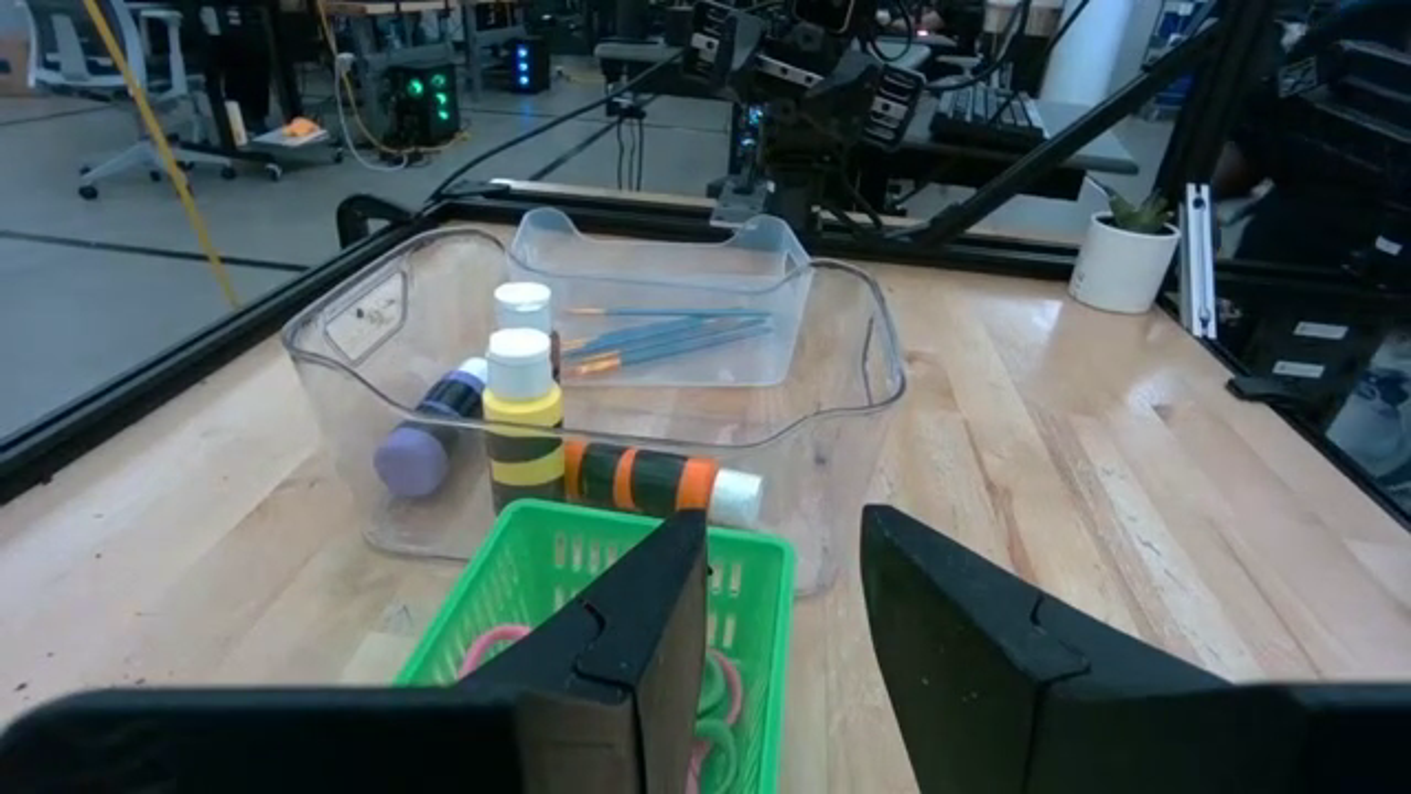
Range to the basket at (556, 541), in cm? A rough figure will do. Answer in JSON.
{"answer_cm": 28}
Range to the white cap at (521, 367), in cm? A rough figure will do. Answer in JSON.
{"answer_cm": 30}
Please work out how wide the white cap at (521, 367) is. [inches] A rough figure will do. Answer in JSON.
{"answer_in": 1}
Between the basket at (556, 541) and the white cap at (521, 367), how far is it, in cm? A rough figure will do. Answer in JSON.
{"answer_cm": 7}
